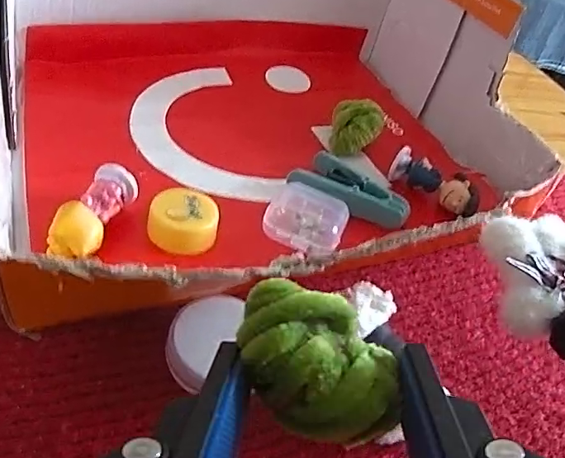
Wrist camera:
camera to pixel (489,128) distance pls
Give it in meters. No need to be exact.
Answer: 0.29
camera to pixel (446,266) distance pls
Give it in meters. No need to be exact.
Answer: 0.25
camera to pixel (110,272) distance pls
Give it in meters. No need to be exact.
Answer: 0.15
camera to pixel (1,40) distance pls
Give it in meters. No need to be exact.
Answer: 0.19
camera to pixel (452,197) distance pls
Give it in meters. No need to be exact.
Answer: 0.25
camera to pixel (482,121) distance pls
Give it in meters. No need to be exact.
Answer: 0.30
